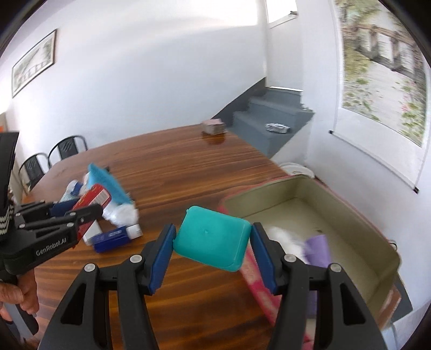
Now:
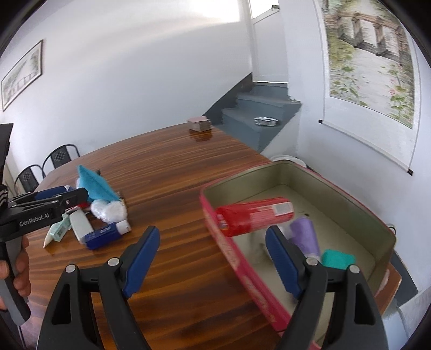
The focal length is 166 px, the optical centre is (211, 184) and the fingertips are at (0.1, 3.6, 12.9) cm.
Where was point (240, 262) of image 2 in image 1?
[258, 277]
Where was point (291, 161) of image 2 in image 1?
[309, 176]
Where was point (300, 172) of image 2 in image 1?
[317, 187]
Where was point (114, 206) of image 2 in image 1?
[126, 209]
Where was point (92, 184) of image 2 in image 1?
[103, 184]
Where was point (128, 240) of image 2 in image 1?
[138, 245]
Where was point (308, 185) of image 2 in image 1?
[321, 201]
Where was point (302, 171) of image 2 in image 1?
[319, 186]
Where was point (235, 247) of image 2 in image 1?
[254, 263]
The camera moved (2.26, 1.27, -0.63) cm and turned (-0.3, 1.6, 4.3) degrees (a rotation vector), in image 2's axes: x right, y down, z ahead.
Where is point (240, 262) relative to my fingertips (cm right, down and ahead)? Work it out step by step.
Match in image 1: (258, 277)
Lens distortion: too large to triangulate
Depth by eye ≈ 14.2 cm
Right of the camera ≈ 2.7 cm
Down from the camera ≈ 7.3 cm
From the fingertips = (right, down, depth) - fingertips = (2.7, 7.3, 14.2) - (0.1, 3.6, 12.9) = (2.6, 3.7, 1.3) cm
Between the fingers? no
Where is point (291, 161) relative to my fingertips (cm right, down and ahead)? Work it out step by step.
Match in image 1: (309, 176)
Lens distortion: too large to triangulate
Depth by eye ≈ 27.1 cm
Right of the camera ≈ 14.3 cm
Down from the camera ≈ -4.0 cm
From the fingertips = (right, down, depth) - fingertips = (14.3, -4.0, 27.1) - (0.1, 3.6, 12.9) = (14.2, -7.6, 14.2) cm
Between the fingers? no
